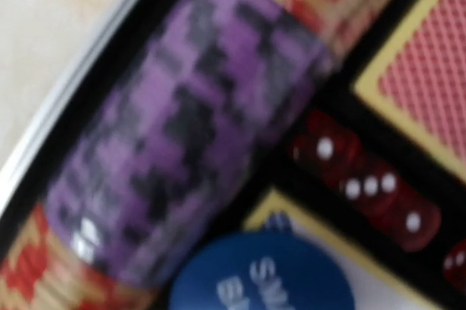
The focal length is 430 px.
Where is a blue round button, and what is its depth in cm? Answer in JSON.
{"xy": [261, 287], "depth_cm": 10.4}
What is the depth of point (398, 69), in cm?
10.3
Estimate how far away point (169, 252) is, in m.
0.094
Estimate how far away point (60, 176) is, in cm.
9.3
